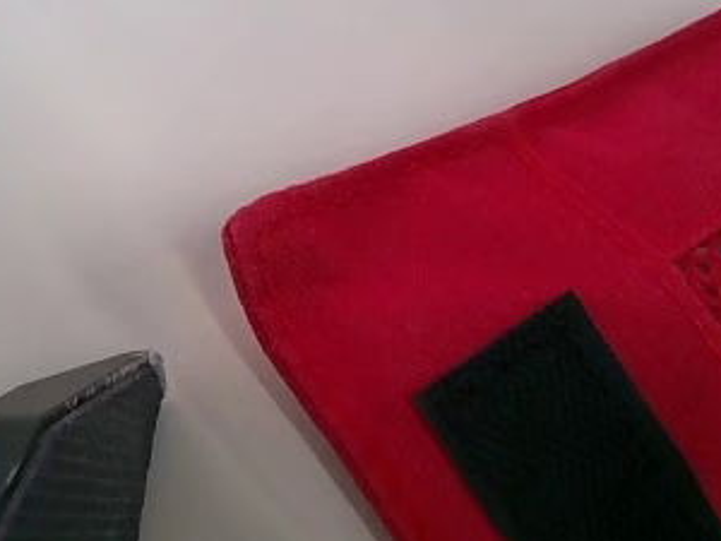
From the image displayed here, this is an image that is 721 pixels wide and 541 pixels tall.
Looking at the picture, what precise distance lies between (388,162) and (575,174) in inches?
1.12

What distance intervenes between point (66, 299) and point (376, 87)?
5.3cm

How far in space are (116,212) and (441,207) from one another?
41 mm

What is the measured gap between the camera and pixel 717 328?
0.401ft

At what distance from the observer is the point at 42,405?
7.7 cm

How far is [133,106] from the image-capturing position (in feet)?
0.389

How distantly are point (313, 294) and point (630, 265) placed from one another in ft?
0.141

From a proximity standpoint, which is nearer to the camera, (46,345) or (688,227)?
(46,345)

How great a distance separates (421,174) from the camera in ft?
0.407

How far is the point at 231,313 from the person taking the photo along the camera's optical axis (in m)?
0.109

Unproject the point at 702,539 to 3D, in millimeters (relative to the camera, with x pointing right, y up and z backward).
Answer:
(39, -31, -106)

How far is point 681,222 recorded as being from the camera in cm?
13.1

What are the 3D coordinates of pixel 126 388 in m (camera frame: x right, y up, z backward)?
(-0.022, -0.011, -0.091)

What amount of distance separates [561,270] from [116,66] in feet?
0.205

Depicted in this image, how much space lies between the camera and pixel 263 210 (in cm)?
11.2

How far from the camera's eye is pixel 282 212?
11.3 centimetres

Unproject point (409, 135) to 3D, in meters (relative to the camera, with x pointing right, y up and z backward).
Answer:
(0.007, 0.018, -0.131)

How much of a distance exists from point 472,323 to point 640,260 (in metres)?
0.026

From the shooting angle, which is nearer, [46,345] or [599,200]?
[46,345]

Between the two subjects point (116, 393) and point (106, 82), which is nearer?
point (116, 393)

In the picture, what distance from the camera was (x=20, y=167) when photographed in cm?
11.1
